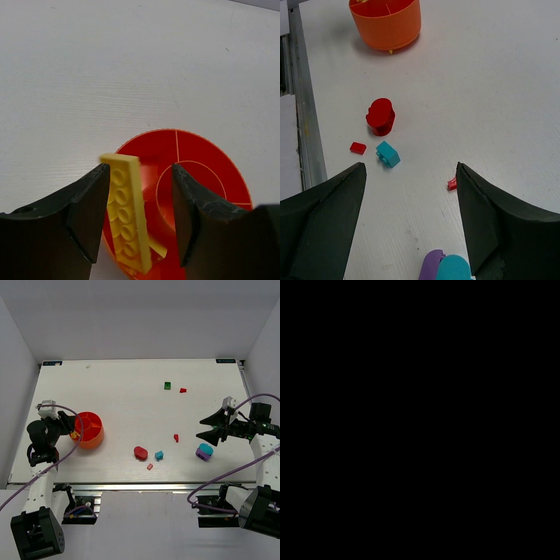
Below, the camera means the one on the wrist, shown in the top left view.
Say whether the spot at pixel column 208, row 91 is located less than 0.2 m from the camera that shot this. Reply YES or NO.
NO.

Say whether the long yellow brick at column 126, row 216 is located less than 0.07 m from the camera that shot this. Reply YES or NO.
NO.

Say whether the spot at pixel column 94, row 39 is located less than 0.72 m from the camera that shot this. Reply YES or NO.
YES.

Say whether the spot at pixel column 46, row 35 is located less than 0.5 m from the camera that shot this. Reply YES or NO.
YES.

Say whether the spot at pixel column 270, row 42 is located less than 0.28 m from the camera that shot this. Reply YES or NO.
NO.

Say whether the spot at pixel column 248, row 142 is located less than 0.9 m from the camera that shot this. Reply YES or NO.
YES.

